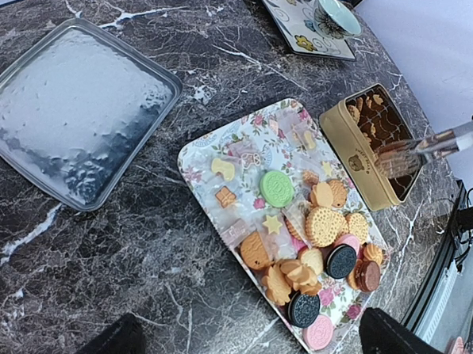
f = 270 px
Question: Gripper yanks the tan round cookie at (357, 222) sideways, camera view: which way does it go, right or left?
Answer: Left

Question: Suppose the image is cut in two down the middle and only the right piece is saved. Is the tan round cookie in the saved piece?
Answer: Yes

